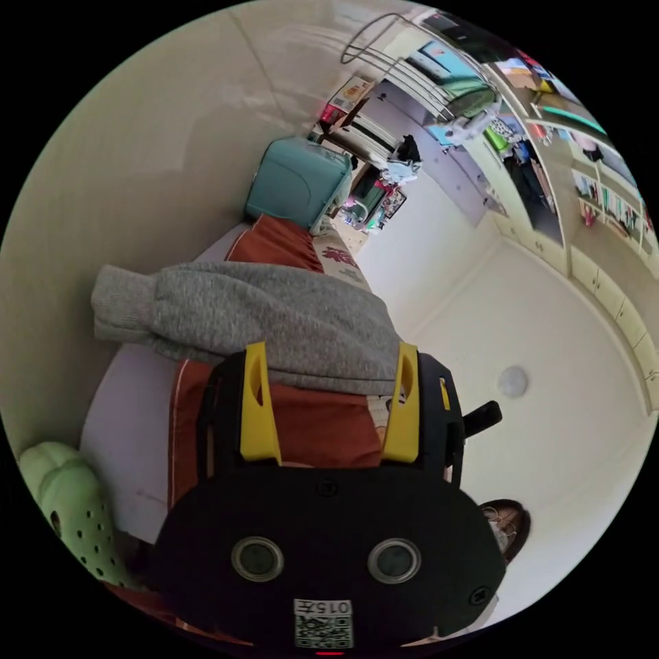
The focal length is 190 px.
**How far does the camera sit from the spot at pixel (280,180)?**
Approximately 0.471 m.

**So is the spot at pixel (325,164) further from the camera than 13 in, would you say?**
Yes

